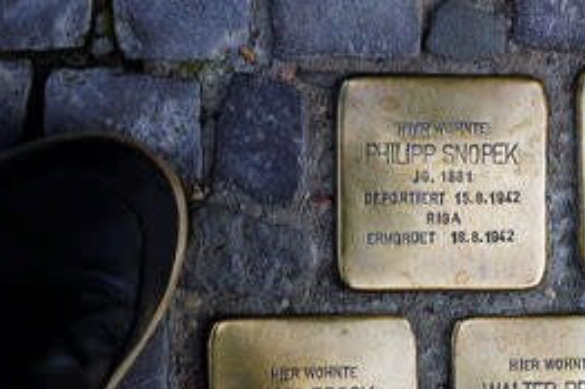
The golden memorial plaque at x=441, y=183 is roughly 9.7 cm across.
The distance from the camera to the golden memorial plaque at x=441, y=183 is 58.3 cm.
